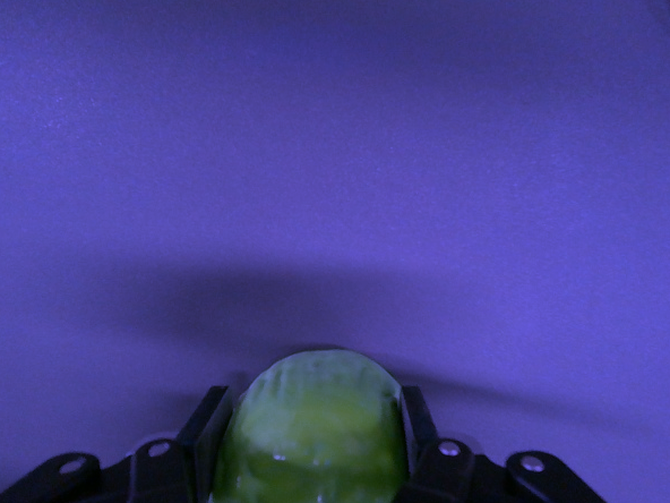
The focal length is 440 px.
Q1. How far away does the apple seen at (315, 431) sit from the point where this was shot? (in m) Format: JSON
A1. {"estimate_m": 0.120}

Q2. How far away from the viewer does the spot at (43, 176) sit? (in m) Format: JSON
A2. {"estimate_m": 0.176}

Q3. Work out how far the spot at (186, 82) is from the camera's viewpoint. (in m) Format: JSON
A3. {"estimate_m": 0.171}

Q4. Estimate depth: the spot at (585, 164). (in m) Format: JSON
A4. {"estimate_m": 0.165}

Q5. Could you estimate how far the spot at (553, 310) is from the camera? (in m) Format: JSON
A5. {"estimate_m": 0.169}

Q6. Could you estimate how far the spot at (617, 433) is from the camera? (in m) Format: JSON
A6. {"estimate_m": 0.171}

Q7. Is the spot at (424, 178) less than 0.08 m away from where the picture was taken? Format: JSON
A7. {"estimate": false}

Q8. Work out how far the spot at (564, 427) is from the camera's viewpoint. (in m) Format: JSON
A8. {"estimate_m": 0.171}

